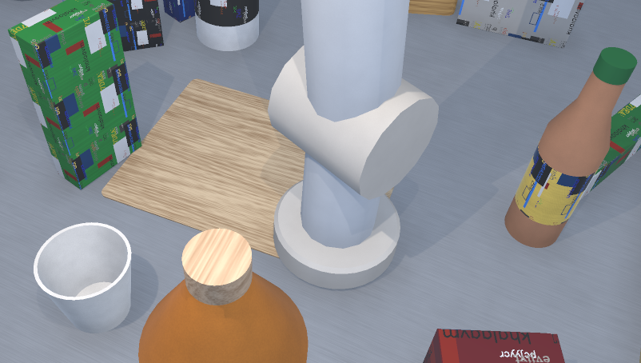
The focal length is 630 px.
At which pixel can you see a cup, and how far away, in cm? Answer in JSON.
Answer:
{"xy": [86, 273], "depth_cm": 59.9}

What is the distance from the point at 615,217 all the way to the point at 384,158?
363mm

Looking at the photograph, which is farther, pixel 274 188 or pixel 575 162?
pixel 274 188

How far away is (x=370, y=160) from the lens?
486 millimetres

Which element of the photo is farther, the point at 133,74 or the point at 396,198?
the point at 133,74

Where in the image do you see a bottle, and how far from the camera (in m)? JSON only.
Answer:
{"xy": [569, 154], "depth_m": 0.582}

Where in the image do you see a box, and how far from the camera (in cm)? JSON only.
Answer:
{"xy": [79, 85], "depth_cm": 61.2}

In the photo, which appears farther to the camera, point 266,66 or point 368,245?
point 266,66

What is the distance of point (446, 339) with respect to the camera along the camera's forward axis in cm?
52.2

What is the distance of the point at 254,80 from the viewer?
0.836m

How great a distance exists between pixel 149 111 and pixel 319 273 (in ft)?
1.065

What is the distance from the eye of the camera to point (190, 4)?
904 millimetres

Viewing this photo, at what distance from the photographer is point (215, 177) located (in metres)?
0.715

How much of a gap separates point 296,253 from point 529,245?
0.849ft

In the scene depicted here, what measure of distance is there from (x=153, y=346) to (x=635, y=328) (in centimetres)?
50.9

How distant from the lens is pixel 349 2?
0.398 metres

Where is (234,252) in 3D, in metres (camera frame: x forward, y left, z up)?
(0.276, 0.037, -0.031)

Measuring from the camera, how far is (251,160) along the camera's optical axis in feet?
2.419

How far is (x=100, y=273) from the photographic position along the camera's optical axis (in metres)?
0.604

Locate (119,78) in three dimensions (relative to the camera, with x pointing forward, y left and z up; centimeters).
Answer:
(65.3, 20.8, 10.6)
